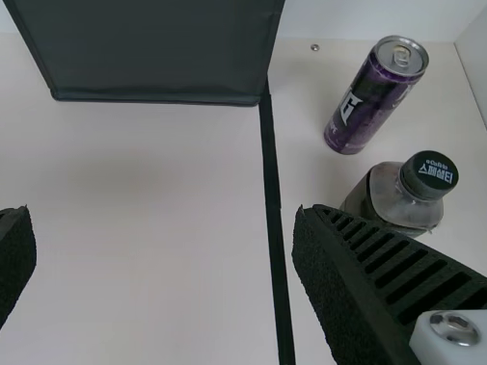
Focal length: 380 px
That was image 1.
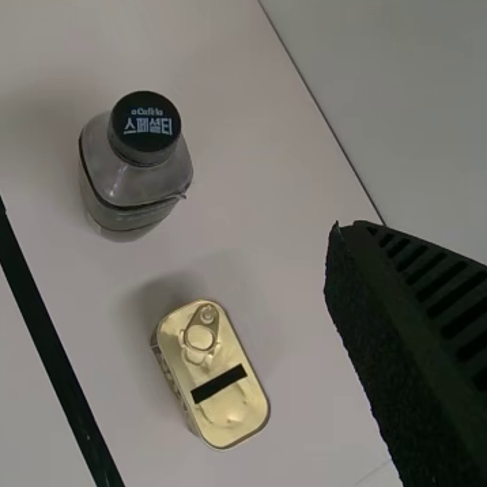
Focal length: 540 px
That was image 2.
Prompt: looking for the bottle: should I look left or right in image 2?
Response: left

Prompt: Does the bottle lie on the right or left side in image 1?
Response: right

